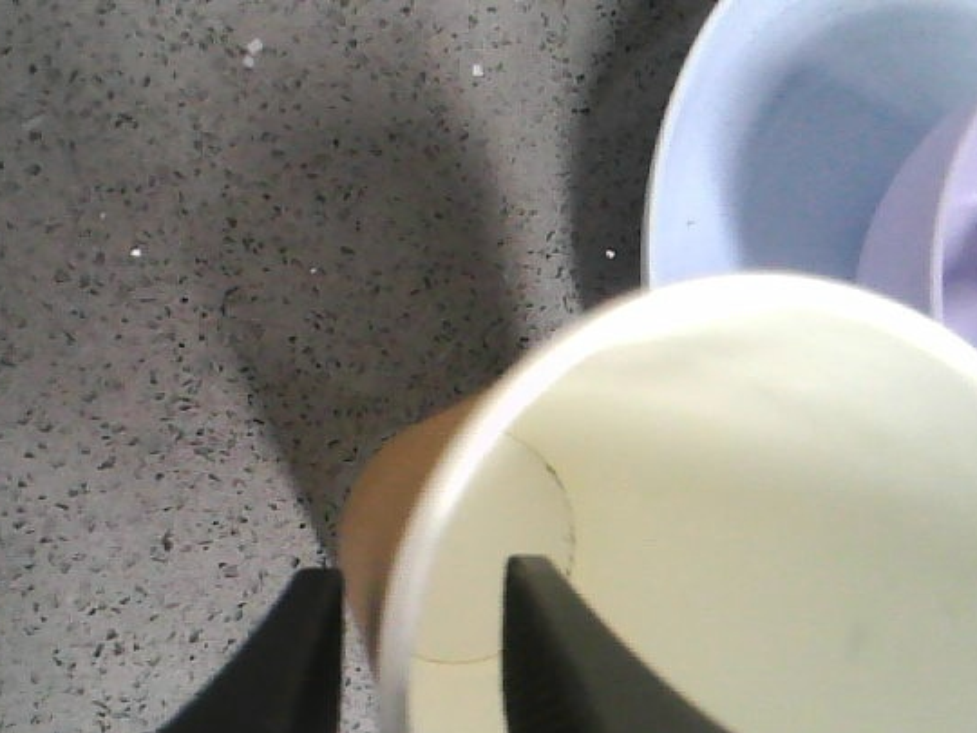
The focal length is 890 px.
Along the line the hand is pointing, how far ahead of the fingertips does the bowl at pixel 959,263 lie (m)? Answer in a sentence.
The fingertips would draw even with the bowl at pixel 959,263 after a forward move of 0.15 metres.
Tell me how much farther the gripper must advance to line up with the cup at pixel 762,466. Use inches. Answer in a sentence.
Measured along the approach axis, the fingertips are short of the cup at pixel 762,466 by 1 inch.
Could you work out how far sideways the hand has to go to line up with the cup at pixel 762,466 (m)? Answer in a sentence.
Taken left-right from the claw, the cup at pixel 762,466 is located 0.05 metres right.
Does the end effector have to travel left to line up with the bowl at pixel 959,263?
no
